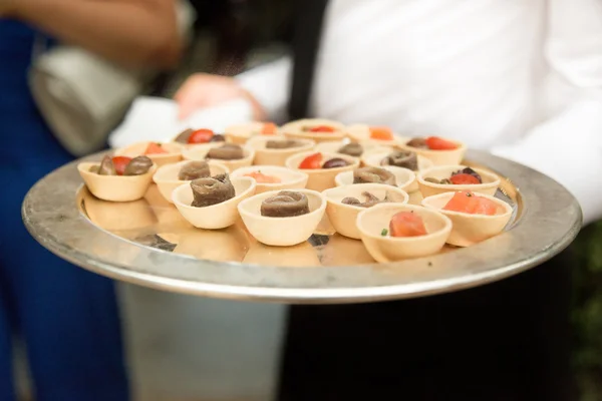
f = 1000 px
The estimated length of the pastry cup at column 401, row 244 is 51 mm.
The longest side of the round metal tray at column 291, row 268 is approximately 310 mm.
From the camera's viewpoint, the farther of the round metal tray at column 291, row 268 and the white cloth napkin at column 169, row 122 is the white cloth napkin.
